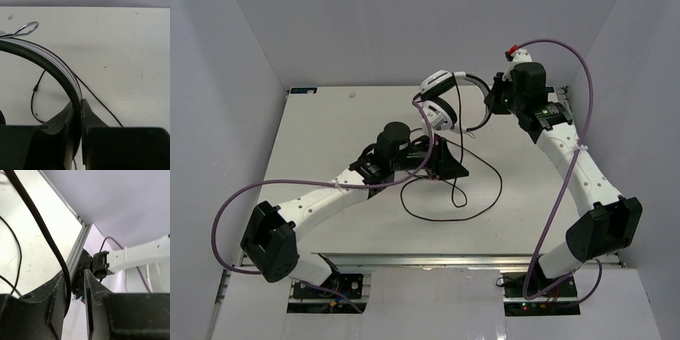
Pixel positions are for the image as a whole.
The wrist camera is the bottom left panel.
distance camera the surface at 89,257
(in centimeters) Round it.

The depth is 63 cm.

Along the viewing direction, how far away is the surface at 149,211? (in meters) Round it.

The surface at 149,211 sits about 0.61 m away.

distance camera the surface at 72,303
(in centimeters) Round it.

Somewhere near 49 cm.

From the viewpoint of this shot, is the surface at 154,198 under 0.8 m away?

Yes

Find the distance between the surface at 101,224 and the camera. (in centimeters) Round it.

73 cm from the camera.

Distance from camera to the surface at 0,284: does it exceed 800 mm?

No

